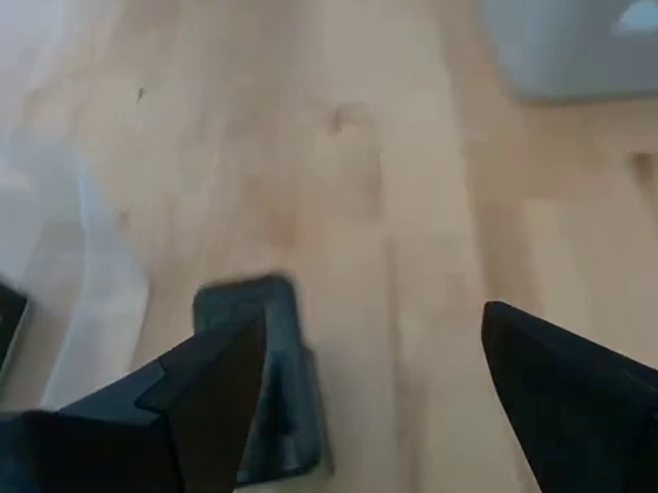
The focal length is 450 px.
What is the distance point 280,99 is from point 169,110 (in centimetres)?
7.1

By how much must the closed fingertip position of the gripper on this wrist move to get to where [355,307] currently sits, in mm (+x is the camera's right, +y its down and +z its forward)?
(3, 9, 104)

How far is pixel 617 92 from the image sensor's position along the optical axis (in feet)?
0.876

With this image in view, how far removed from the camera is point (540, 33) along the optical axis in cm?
23.4

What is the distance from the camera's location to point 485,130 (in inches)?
10.35

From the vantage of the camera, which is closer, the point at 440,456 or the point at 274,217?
the point at 440,456

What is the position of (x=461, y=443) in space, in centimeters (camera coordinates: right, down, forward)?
(5.5, 8.1, 18.2)

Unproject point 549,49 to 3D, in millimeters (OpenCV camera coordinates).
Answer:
(118, -106, 238)

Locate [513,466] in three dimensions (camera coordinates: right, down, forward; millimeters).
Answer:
(74, 89, 177)

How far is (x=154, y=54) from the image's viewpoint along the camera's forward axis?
30.8 centimetres

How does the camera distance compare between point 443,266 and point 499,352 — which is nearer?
point 499,352

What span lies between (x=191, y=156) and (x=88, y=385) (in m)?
0.135

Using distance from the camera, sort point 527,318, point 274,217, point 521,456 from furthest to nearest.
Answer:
point 274,217, point 521,456, point 527,318

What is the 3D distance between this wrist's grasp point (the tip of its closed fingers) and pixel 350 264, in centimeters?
11.5

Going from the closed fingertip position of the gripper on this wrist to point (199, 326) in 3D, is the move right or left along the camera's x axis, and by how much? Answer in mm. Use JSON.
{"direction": "left", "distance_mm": 48}

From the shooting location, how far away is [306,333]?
208mm

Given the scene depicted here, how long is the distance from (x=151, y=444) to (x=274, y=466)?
0.201ft

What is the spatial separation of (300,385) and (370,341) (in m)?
0.089

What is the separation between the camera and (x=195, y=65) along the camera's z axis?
301 mm

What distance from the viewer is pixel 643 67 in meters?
0.249

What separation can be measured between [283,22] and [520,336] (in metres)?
0.302

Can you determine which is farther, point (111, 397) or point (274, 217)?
point (274, 217)

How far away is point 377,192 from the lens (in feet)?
0.803

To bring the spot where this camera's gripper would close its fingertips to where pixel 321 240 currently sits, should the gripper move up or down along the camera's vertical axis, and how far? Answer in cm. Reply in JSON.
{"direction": "up", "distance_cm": 2.3}

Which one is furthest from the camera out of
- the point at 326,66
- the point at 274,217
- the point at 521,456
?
the point at 326,66

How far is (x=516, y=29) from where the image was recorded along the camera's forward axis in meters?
0.254
